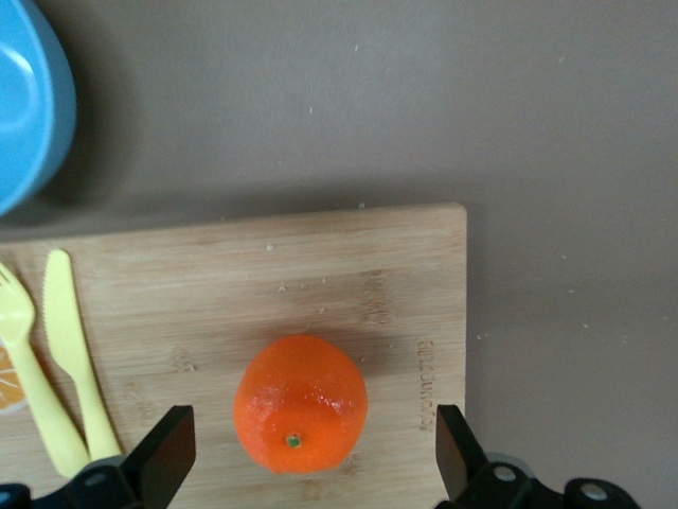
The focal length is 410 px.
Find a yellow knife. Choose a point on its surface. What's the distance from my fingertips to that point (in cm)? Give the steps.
Where the fingertips would meet: at (316, 414), depth ≈ 16.4 cm
Yellow knife: at (77, 362), depth ≈ 24.7 cm
Forward = object depth - fingertip depth = 24.7 - 16.4 = 8.3 cm
Right of the fingertips ≈ -15.0 cm
Down from the fingertips ≈ 0.0 cm
Total distance = √(forward² + right² + down²) = √(8.3² + (-15.0)² + 0.0²) = 17.1 cm
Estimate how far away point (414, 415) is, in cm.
27.3
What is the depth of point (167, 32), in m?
0.215
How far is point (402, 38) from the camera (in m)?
0.222
